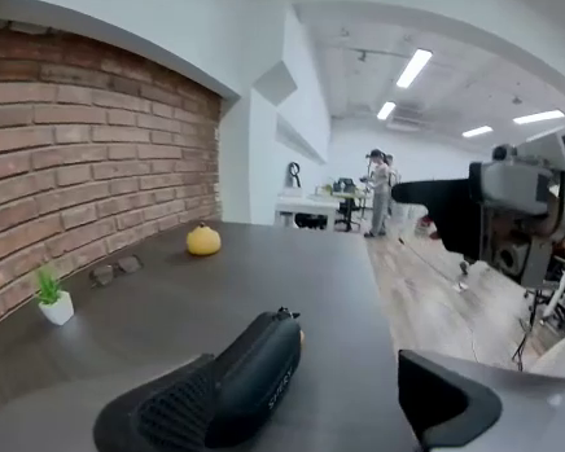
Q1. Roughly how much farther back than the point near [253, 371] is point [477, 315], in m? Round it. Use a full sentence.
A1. Relative to the point near [253, 371], point [477, 315] is further back by 1.0 m.

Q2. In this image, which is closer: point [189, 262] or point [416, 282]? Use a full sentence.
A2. Of point [189, 262] and point [416, 282], the shallower in depth is point [189, 262].

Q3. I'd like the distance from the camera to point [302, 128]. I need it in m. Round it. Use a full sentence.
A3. From where the picture was taken, point [302, 128] is about 2.4 m away.

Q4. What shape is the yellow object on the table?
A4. It is rounded, like a slightly squashed ball.

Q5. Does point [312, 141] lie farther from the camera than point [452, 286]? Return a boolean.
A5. true

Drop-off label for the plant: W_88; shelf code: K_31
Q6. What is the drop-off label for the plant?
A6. W_88

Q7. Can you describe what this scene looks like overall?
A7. A dark table stands beside a brick wall, with a small potted plant, a pair of glasses, a yellow object and a black item near the gripper on it. Another robot arm or gripper is visible on the right. Behind it is a bright room with white walls, ceiling lights, a wood-look floor and people standing near desks.

